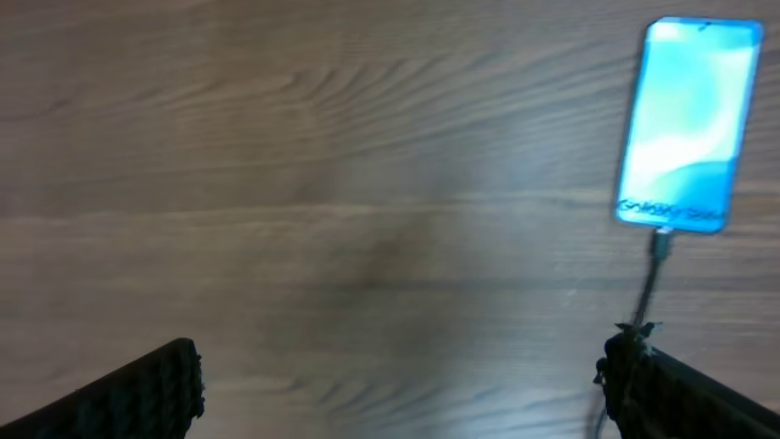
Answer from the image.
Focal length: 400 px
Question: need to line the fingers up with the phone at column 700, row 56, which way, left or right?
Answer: right

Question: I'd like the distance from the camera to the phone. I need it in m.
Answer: 0.294 m

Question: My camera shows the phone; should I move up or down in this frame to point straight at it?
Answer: up

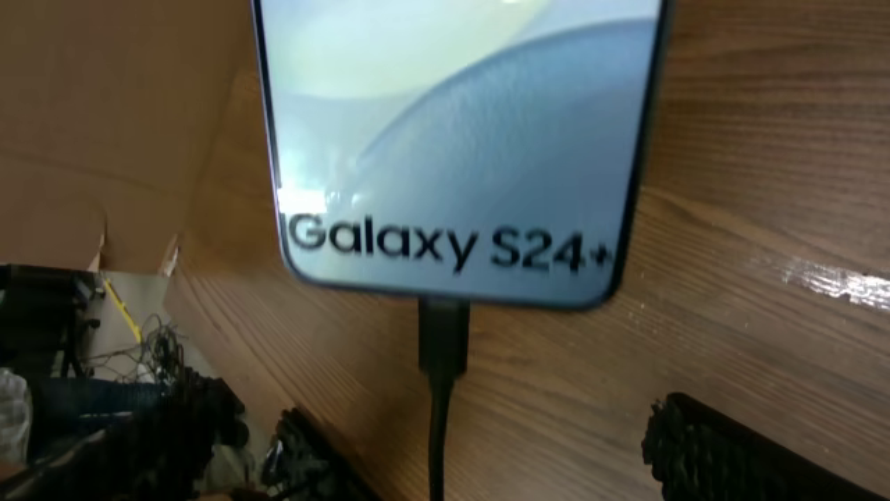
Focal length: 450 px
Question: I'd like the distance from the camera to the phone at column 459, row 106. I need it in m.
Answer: 0.086 m

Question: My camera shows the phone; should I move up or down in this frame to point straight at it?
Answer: up

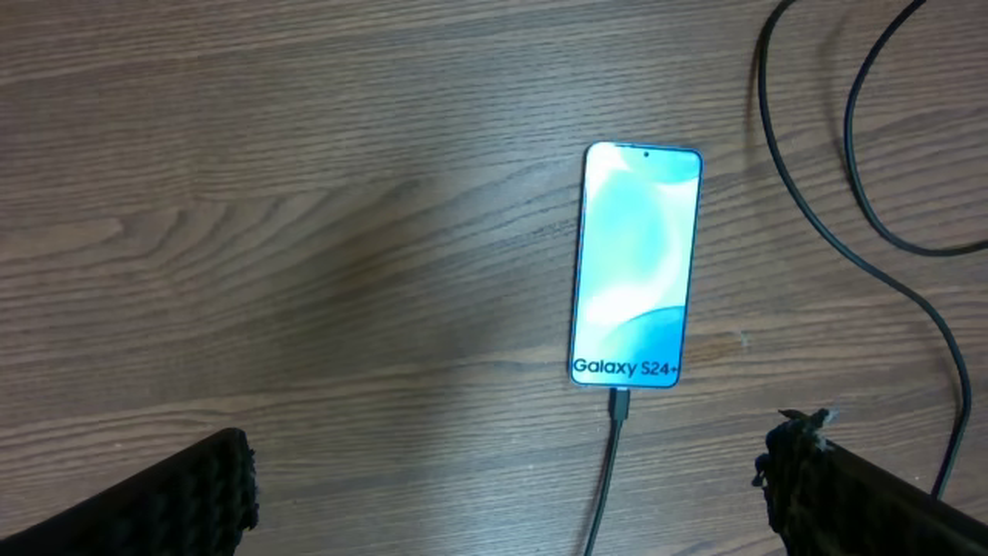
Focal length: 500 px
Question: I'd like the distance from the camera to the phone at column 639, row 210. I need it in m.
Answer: 0.321 m

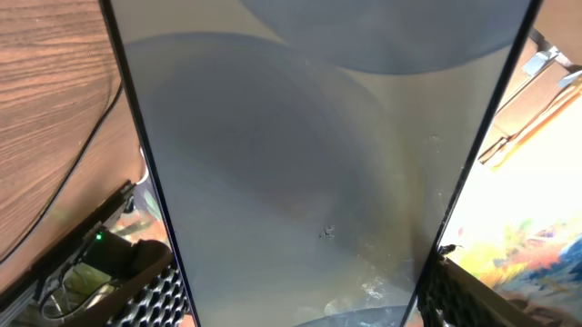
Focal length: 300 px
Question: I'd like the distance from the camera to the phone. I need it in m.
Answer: 0.064 m

